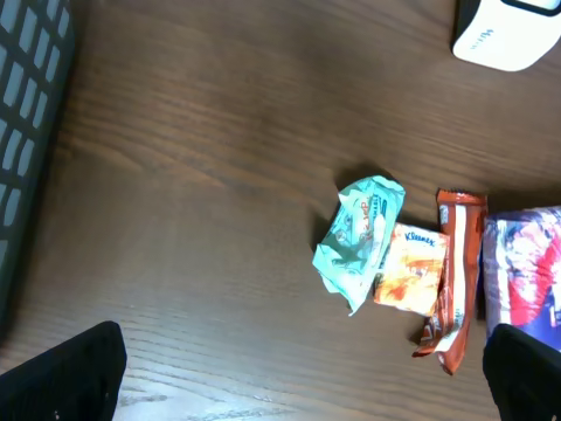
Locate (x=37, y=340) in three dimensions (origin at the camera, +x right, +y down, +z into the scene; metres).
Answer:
(-0.194, 0.104, 0.312)

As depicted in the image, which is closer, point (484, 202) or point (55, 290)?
point (55, 290)

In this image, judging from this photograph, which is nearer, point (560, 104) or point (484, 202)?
point (484, 202)

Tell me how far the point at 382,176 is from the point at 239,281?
0.550 ft

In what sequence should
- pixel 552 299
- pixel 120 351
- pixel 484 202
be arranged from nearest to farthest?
pixel 120 351 < pixel 552 299 < pixel 484 202

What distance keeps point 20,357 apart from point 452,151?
0.424m

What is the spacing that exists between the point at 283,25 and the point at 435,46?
160mm

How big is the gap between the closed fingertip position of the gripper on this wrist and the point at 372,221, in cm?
23.2

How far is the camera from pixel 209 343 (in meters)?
0.327

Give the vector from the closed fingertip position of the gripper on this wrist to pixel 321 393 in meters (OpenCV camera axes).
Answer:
(0.032, 0.128, 0.238)

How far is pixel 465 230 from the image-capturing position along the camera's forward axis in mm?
338

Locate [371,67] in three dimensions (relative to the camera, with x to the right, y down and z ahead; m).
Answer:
(0.091, -0.143, 0.375)

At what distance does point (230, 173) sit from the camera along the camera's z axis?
0.347 m

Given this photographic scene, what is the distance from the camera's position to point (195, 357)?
32.5 cm

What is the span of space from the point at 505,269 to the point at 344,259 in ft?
0.458

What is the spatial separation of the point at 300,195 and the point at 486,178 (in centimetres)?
19.5

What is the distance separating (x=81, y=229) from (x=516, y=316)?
0.369m

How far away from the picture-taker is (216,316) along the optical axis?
13.01 inches

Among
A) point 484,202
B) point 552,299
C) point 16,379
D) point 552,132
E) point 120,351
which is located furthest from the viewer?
point 552,132

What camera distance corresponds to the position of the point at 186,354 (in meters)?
0.324

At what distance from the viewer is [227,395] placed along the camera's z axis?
32.4cm

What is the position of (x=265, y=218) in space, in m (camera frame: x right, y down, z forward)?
(-0.013, 0.007, 0.345)

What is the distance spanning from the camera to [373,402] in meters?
0.337

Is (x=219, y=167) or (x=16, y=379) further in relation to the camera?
(x=219, y=167)

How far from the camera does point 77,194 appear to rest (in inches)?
12.95

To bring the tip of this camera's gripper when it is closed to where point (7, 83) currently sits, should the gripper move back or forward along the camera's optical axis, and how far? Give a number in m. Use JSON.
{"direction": "forward", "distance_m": 0.147}

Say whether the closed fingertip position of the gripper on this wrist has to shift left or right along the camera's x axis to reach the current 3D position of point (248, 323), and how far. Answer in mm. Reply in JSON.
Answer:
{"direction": "left", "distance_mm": 32}
